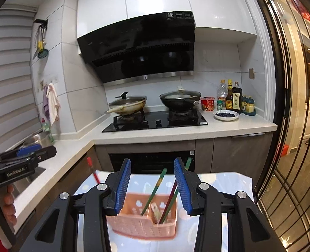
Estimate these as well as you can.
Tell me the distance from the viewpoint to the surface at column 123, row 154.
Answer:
0.850 meters
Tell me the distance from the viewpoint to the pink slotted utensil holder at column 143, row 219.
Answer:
0.206 meters
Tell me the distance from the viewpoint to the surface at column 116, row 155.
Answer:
0.866 meters
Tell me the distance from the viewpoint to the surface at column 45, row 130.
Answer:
0.815 meters
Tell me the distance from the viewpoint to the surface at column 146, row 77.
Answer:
1.153 meters
